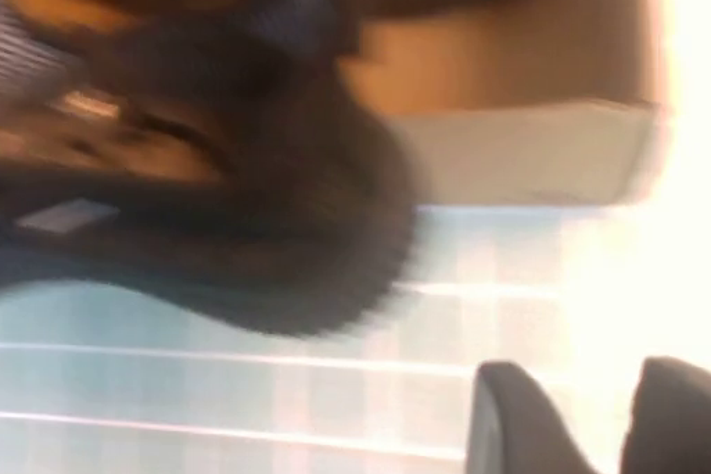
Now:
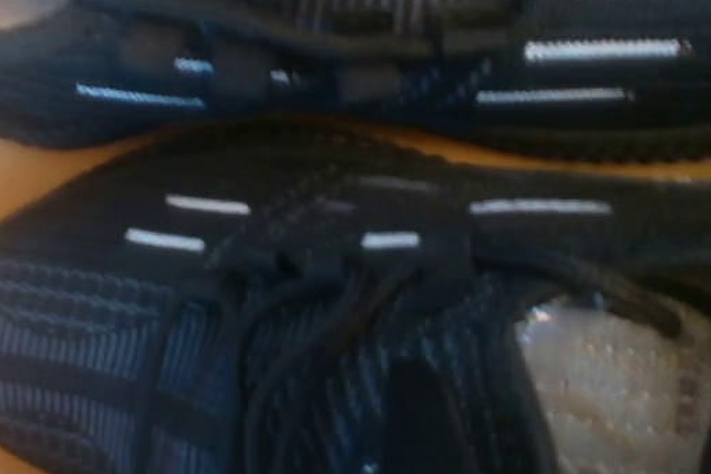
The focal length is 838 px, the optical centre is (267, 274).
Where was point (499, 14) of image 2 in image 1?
out of view
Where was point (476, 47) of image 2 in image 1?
out of view
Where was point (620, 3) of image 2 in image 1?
out of view
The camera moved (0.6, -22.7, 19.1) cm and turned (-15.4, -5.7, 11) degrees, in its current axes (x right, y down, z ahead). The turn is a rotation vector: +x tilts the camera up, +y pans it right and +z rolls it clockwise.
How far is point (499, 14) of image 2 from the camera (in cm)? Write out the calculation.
Same point in image 1: out of view, so can't triangulate
Depth ≈ 16.2 cm
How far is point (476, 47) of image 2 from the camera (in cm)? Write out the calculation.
Same point in image 1: out of view, so can't triangulate
Depth ≈ 16.7 cm
